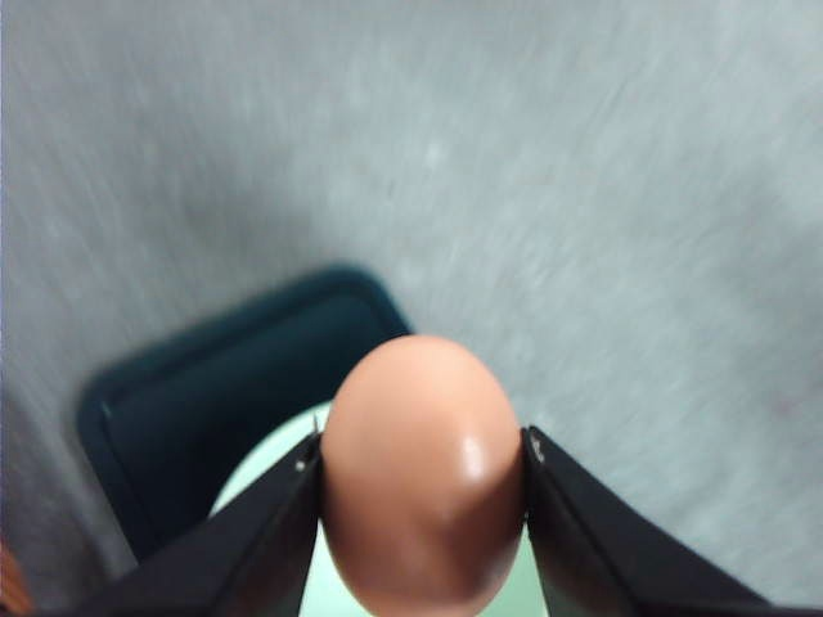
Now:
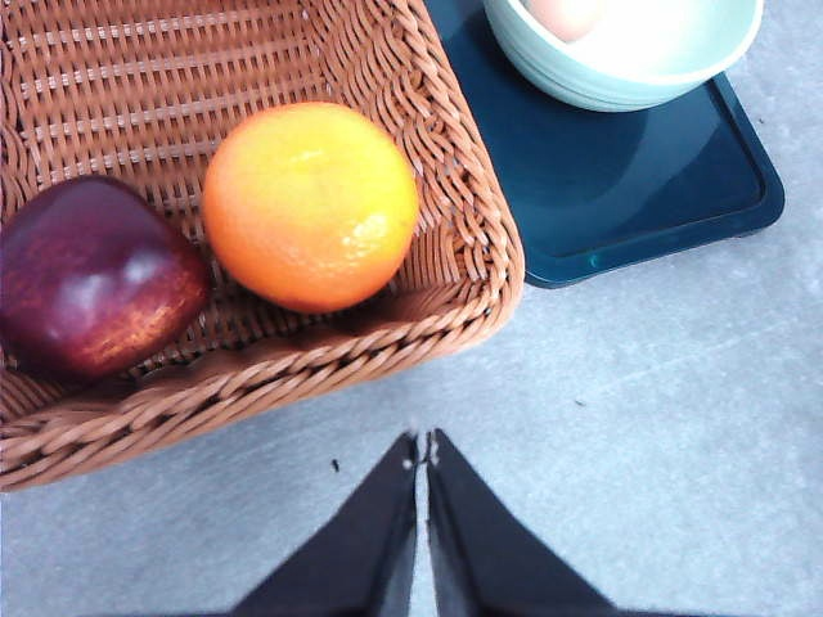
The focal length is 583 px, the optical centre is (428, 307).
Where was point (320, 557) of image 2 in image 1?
on the gripper
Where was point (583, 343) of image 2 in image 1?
out of view
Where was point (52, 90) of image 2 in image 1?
out of view
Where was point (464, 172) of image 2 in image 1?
out of view
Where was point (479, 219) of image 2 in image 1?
out of view
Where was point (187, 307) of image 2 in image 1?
out of view
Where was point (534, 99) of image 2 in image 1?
out of view
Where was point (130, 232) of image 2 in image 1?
out of view
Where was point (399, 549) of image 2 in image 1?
on the gripper
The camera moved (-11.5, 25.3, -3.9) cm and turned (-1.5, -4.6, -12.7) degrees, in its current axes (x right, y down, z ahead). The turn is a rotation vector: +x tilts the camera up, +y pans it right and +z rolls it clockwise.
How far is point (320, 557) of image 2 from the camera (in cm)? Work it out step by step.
Match in image 1: it moves with the camera, so can't triangulate
Estimated depth: about 7.9 cm
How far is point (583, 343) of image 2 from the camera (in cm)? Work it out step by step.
Match in image 1: out of view, so can't triangulate
Estimated depth: about 27.6 cm
